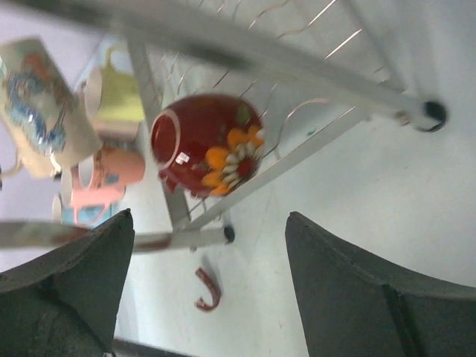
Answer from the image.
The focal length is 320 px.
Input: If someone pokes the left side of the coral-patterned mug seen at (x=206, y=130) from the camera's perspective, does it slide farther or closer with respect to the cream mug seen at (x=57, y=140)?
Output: farther
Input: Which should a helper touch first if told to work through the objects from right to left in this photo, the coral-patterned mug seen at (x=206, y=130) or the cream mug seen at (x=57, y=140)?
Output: the coral-patterned mug
